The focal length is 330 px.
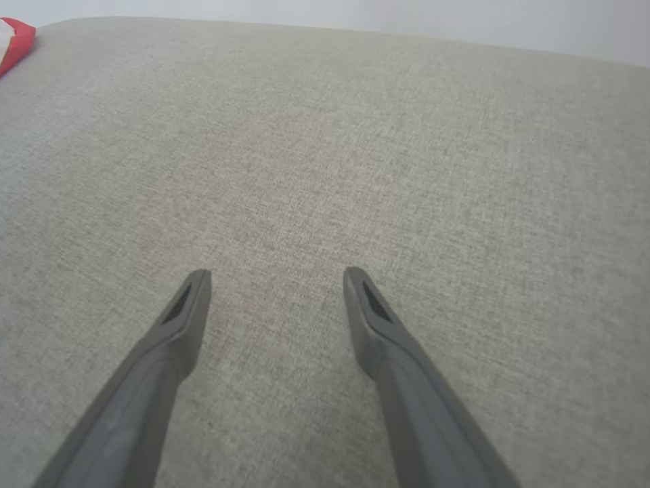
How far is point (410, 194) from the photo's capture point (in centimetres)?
13.5

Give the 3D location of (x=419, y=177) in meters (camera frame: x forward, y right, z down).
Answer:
(0.141, 0.038, -0.027)

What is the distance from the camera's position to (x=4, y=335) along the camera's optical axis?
10.5cm

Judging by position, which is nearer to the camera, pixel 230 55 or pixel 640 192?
pixel 640 192

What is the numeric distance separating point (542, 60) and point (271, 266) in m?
0.217

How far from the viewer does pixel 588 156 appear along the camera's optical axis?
150mm

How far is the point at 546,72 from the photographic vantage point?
20.7 centimetres

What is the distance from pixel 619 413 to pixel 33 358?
0.174 metres

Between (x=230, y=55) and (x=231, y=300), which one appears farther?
(x=230, y=55)

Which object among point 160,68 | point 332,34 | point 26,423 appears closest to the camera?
point 26,423

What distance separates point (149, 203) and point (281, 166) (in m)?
0.060

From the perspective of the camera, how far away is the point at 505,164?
14.6 centimetres

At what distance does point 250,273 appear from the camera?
0.114m

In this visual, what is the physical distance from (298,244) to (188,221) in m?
0.048

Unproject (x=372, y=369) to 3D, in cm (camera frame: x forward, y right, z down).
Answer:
(8.5, 1.2, 3.2)

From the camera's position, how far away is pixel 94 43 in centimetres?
29.2

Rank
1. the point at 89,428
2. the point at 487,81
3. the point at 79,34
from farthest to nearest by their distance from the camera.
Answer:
the point at 79,34 → the point at 487,81 → the point at 89,428

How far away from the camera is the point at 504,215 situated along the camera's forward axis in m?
0.127

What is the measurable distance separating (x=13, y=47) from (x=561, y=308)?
17.53 inches

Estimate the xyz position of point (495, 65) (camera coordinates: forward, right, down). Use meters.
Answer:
(0.214, 0.101, -0.106)

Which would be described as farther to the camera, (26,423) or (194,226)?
(194,226)

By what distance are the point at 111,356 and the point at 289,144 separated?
11.6cm

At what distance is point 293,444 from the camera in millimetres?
81
